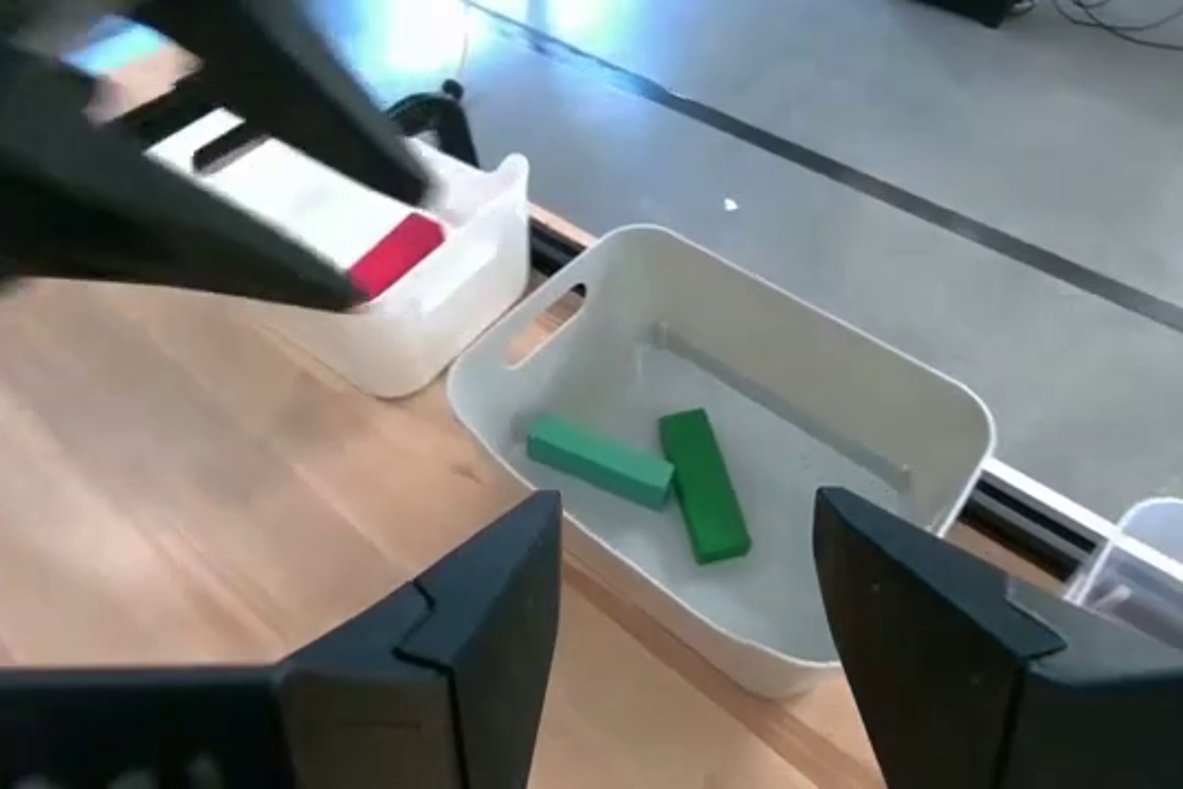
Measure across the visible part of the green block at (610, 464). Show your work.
Real size: about 7.2 cm
Opposite edges: (529, 434), (668, 487)
Size in the image = sqrt((668 - 529)^2 + (487 - 434)^2) = 149 px
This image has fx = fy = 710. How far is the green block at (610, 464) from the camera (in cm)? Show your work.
Distance = focal length * real size / size in the image = 710 * 7.2 / 149 = 34.3 cm
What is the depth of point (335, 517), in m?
0.351
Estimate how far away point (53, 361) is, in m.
0.412
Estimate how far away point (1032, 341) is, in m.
1.563
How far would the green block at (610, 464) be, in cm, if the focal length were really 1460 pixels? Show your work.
Distance = focal length * real size / size in the image = 1460 * 7.2 / 149 = 70.6 cm
